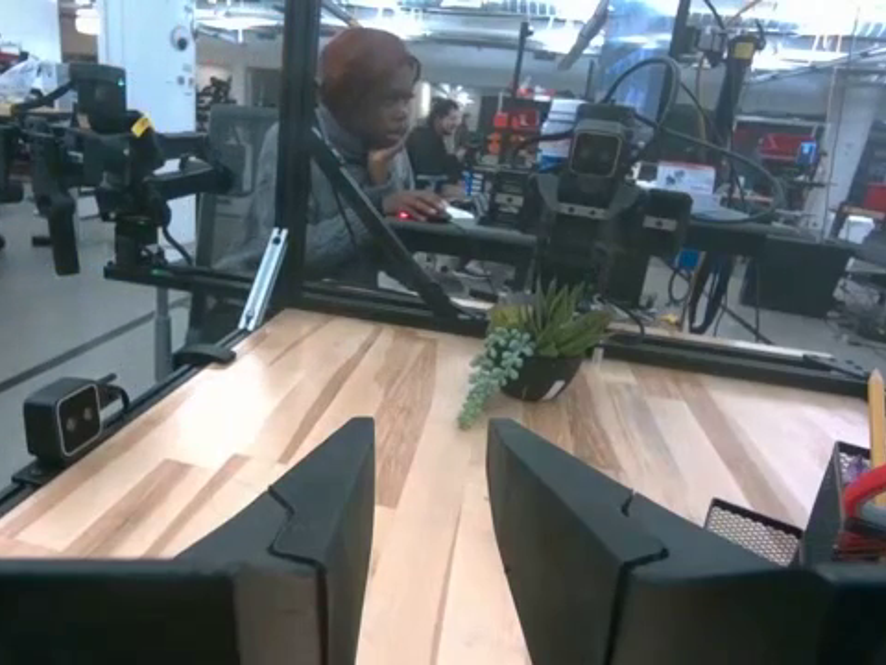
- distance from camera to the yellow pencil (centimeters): 33.9
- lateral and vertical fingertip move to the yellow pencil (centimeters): 27.7 right; 12.2 down
